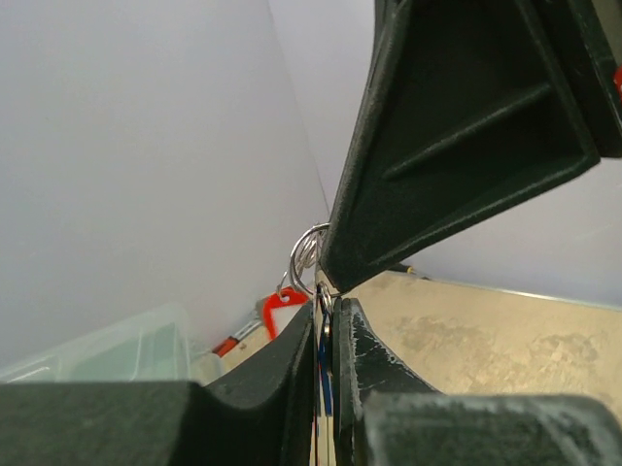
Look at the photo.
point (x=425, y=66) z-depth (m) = 0.108
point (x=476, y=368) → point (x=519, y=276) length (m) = 0.241
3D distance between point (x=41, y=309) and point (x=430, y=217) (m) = 0.624
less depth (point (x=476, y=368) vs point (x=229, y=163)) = point (x=476, y=368)
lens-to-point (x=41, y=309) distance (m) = 0.591
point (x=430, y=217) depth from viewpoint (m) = 0.117
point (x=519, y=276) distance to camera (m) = 0.705
